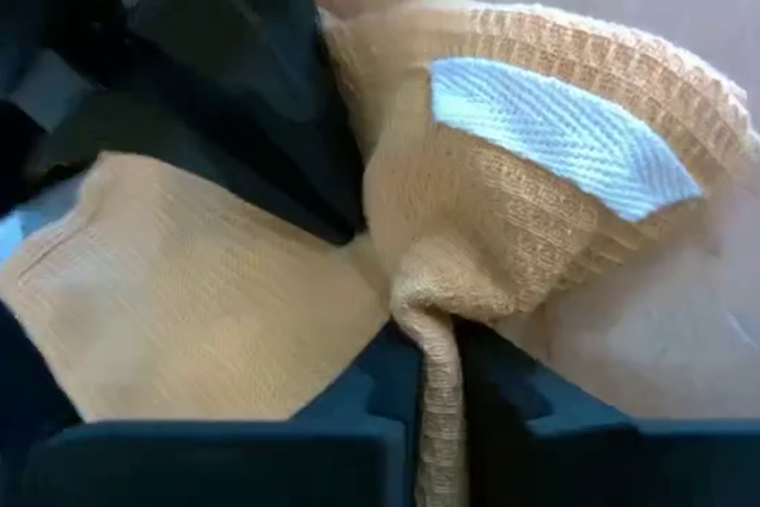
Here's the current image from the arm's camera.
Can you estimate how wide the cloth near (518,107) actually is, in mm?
18 millimeters.
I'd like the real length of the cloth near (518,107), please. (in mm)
60 millimeters.
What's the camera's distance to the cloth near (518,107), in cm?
9.4 centimeters.
